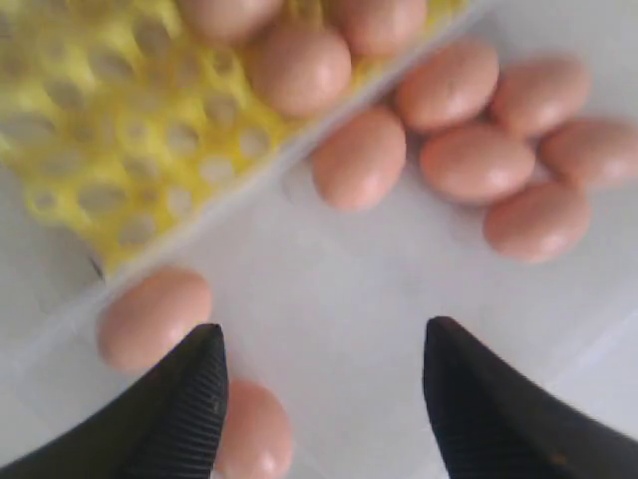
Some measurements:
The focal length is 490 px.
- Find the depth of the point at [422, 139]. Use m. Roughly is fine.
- 0.28 metres.
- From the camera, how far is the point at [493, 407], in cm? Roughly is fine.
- 8 centimetres.
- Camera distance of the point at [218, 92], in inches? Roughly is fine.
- 9 inches.
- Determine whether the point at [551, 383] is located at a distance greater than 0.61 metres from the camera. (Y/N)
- N.
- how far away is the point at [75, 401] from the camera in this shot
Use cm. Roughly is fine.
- 25 centimetres.
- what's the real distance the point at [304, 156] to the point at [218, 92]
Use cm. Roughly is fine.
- 6 centimetres.
